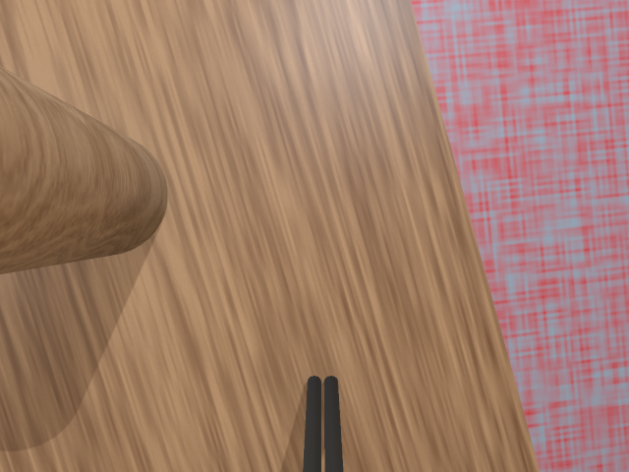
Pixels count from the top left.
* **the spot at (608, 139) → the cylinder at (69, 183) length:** 158 mm
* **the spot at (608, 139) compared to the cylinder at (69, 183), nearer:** The cylinder at (69, 183)
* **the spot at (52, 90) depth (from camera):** 127 mm
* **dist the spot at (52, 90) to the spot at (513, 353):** 169 mm
